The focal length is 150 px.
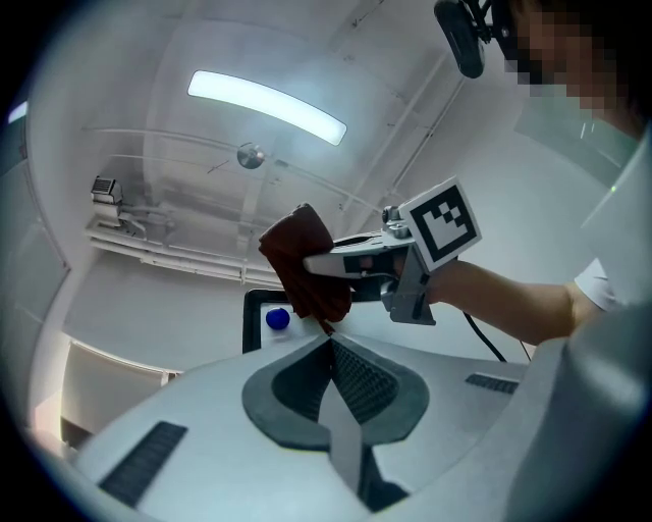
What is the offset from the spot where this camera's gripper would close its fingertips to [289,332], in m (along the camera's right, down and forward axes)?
(-0.056, 0.038, 0.070)

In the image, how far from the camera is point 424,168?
67.54 inches

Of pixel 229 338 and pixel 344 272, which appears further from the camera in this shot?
pixel 229 338

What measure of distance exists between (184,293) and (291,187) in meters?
1.892

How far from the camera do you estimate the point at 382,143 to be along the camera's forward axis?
61.99 inches

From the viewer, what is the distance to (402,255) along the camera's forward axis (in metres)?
0.131

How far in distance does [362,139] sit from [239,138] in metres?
1.481

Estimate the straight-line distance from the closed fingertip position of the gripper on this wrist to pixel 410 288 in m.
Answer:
0.078

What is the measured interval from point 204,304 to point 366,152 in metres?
2.779

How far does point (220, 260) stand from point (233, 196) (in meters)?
0.970

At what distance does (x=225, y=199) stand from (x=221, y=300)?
1349 mm

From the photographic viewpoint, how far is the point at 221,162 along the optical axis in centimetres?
148.9

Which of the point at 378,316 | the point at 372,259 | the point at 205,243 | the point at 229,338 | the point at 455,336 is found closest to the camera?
the point at 372,259

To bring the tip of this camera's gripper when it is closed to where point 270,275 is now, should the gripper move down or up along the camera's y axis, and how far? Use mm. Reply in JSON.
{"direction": "down", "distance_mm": 136}

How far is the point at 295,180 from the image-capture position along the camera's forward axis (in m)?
1.875

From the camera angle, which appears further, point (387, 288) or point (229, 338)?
point (229, 338)

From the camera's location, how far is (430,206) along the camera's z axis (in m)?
0.111

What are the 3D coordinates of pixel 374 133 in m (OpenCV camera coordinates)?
(0.599, -1.641, 1.613)

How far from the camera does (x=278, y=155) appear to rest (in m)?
1.610

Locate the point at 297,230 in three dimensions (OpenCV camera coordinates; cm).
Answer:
(-3.5, -3.5, 17.9)

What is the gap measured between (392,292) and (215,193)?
95.70 inches

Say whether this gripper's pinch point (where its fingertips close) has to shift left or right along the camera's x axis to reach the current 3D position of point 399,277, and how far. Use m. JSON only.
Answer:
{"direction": "right", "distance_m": 0.060}

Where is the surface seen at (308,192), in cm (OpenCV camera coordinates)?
(-27.2, -94.4, 202.6)

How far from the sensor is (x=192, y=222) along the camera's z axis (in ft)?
6.151

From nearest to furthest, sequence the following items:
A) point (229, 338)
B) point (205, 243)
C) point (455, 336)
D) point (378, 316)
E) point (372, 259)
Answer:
1. point (372, 259)
2. point (378, 316)
3. point (455, 336)
4. point (229, 338)
5. point (205, 243)

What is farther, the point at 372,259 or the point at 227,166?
the point at 227,166

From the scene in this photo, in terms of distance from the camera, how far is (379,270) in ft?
0.494
